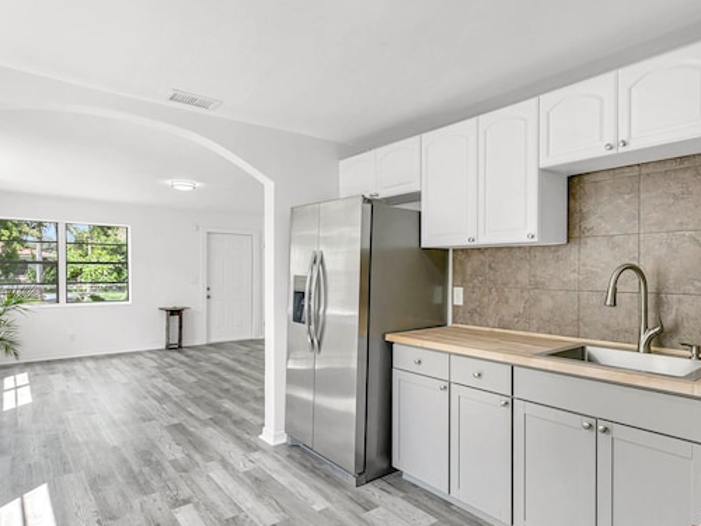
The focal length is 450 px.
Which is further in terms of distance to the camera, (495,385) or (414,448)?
(414,448)

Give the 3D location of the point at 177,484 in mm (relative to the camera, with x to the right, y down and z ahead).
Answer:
(-1074, 1386, 2875)

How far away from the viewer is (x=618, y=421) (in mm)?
1754

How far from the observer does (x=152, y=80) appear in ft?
8.83

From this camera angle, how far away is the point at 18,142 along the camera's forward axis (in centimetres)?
414

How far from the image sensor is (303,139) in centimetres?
369

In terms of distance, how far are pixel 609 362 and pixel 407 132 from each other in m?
2.22

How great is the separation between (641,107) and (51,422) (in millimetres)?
4988

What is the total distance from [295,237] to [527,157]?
1.79m

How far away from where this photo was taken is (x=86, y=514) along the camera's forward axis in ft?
8.40

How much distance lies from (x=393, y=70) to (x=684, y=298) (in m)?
1.92

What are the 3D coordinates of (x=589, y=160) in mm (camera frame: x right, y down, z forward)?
(1195, -510, 2169)

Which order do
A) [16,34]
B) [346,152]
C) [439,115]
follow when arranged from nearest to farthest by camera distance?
[16,34]
[439,115]
[346,152]

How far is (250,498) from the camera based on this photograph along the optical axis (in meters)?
2.67

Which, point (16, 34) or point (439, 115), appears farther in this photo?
point (439, 115)

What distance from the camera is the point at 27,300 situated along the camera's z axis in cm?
690

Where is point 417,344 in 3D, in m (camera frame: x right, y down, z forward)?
(0.41, 0.49, 2.68)

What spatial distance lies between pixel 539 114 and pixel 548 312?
1.17 metres

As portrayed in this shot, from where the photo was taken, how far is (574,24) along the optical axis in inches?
78.0

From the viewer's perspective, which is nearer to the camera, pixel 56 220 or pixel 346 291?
pixel 346 291

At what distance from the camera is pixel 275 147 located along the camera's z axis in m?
3.56

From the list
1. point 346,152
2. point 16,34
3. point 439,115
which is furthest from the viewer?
point 346,152

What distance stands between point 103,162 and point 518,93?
13.5 feet
